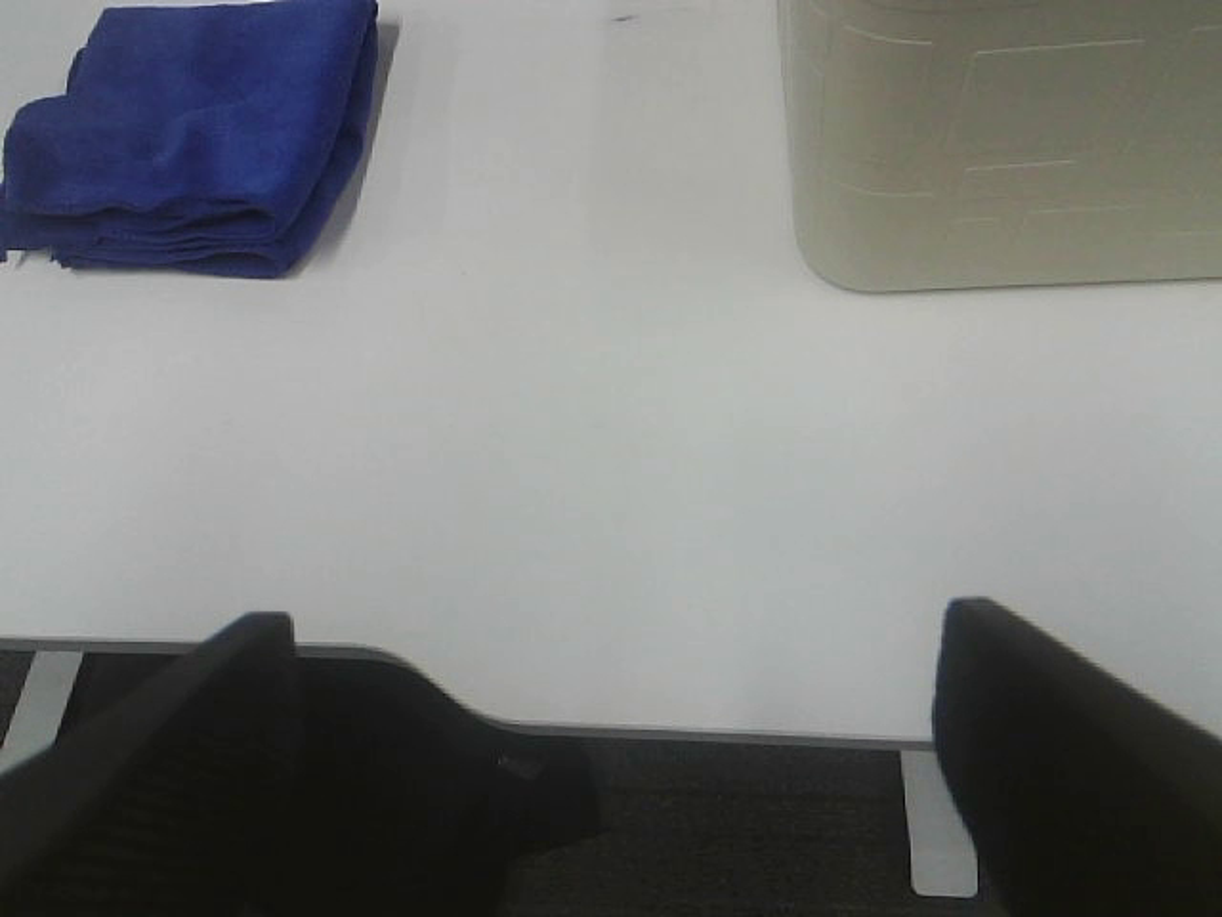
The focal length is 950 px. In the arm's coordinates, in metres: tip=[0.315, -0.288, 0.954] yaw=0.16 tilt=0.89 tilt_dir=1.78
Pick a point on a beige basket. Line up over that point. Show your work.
Beige basket: at (993, 172)
Going straight down, the gripper lands at: (636, 858)
Offset right in the image ≈ 0.121 m
Offset up in the image ≈ 0.190 m
Image right, in the arm's axes = (cos(yaw), sin(yaw)) = (cos(0.16), sin(0.16)) = (0.987, 0.159)
Image up, in the arm's axes = (-sin(yaw), cos(yaw)) = (-0.159, 0.987)
Move = offset right * image right + offset up * image up = 0.121 * (0.987, 0.159) + 0.190 * (-0.159, 0.987) = (0.089, 0.207) m
New position = tip + move = (0.315, -0.288) + (0.089, 0.207) = (0.404, -0.081) m
Distance to move = sqrt(0.089^2 + 0.207^2) = 0.225 m
Already lined up (within 0.02 m)? 0.225 >= 0.02, so no
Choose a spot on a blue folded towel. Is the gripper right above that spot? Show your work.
Blue folded towel: at (193, 132)
Going straight down, the gripper lands at: (636, 858)
Offset right in the image ≈ -0.188 m
Offset up in the image ≈ 0.294 m
Image right, in the arm's axes = (cos(yaw), sin(yaw)) = (cos(0.16), sin(0.16)) = (0.987, 0.159)
Image up, in the arm's axes = (-sin(yaw), cos(yaw)) = (-0.159, 0.987)
Move = offset right * image right + offset up * image up = -0.188 * (0.987, 0.159) + 0.294 * (-0.159, 0.987) = (-0.232, 0.260) m
New position = tip + move = (0.315, -0.288) + (-0.232, 0.260) = (0.083, -0.028) m
Distance to move = sqrt((-0.232)^2 + 0.260^2) = 0.348 m
Lined up (within 0.02 m)? 0.348 >= 0.02, so no
